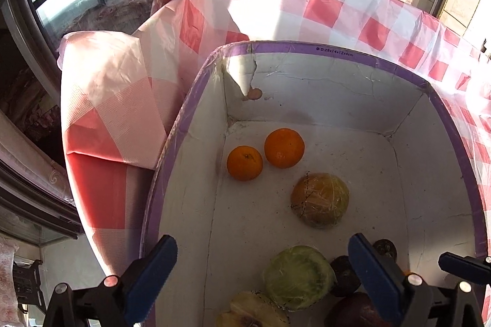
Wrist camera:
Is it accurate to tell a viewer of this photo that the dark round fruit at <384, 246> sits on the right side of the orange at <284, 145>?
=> yes
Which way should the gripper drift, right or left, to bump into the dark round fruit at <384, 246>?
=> right
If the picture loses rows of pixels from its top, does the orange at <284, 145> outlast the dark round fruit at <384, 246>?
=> no
